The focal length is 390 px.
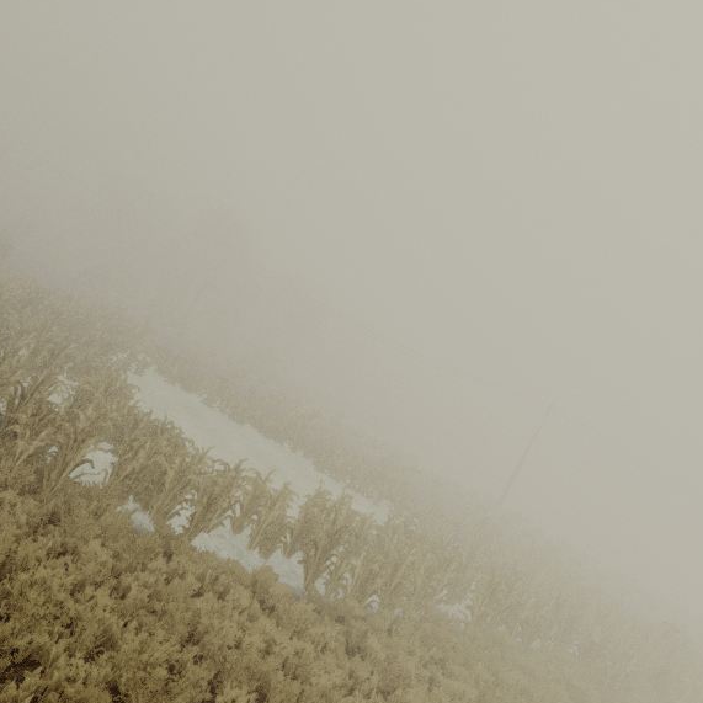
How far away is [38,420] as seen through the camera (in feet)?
26.7

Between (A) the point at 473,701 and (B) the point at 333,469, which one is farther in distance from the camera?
(B) the point at 333,469

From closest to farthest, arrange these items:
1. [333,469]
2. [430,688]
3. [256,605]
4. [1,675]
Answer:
[1,675], [256,605], [430,688], [333,469]

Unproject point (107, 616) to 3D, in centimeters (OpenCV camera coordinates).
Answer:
(-352, 385, 566)

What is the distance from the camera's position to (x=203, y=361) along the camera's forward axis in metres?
33.9

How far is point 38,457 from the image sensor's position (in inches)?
323

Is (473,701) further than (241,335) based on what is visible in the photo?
No

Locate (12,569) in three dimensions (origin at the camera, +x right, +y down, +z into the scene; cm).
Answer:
(-481, 313, 564)

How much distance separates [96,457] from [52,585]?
265 inches

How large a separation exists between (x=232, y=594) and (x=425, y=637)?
18.2 ft

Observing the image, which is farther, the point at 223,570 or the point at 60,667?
the point at 223,570

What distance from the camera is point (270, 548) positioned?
32.9ft

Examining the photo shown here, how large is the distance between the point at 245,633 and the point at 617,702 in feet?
41.4

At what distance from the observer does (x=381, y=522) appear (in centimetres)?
1974

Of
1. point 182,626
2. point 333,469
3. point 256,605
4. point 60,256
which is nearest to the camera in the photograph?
point 182,626

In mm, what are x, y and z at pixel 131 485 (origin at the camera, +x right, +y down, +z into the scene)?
(-4823, 2981, 8688)

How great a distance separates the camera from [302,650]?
6960mm

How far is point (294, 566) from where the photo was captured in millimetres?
10638

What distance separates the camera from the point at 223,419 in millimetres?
23489

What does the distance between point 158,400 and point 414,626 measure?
1620 centimetres
